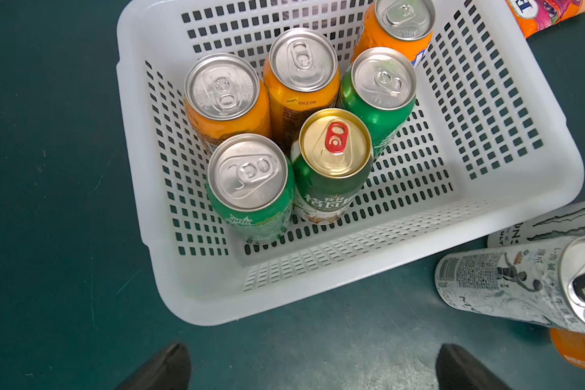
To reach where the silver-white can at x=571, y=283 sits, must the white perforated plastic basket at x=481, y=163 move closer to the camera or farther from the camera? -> Closer.
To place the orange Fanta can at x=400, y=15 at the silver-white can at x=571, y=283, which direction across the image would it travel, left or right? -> Right.
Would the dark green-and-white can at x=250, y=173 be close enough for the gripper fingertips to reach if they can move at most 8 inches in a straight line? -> Yes.
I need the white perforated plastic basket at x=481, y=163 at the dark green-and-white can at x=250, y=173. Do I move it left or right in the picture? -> Left.
